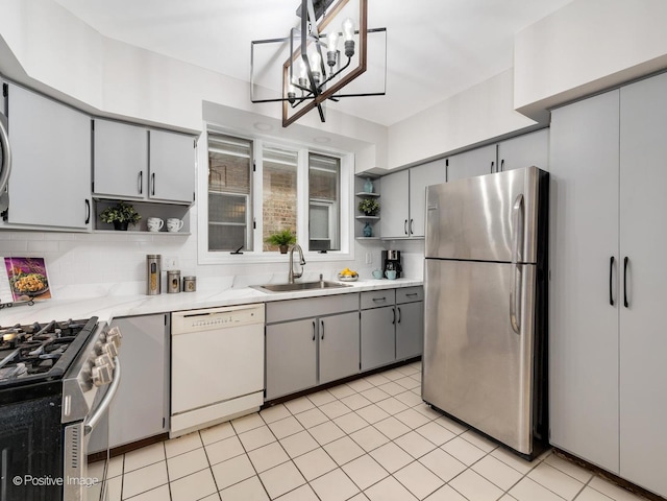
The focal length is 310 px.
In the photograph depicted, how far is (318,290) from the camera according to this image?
2.71 metres

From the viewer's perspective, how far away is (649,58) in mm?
1519

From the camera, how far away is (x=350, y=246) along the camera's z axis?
3.82 metres

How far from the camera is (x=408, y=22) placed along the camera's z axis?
6.45 feet

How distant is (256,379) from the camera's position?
2375 mm

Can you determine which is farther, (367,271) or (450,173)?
(367,271)

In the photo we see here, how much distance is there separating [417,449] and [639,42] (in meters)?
2.60

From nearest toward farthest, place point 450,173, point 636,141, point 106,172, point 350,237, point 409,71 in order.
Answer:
point 636,141, point 106,172, point 409,71, point 450,173, point 350,237

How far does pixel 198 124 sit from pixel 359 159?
6.49 ft

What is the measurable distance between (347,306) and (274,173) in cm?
167

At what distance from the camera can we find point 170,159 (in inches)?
91.4

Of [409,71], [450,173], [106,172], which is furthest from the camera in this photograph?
[450,173]

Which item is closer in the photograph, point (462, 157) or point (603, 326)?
point (603, 326)

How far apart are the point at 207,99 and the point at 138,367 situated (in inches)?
80.2

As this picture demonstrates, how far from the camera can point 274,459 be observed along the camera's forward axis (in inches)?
74.9

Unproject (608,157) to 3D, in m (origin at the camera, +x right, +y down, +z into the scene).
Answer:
(1.55, -0.53, 1.73)

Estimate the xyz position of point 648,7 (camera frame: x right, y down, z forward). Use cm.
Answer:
(158, -122, 153)

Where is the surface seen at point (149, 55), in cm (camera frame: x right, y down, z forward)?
(-134, -142, 223)

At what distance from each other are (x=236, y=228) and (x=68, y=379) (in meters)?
2.38

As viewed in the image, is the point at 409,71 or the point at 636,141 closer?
the point at 636,141

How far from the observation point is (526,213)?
6.08ft

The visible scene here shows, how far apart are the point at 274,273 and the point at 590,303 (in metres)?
2.56

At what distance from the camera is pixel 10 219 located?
1.66 m
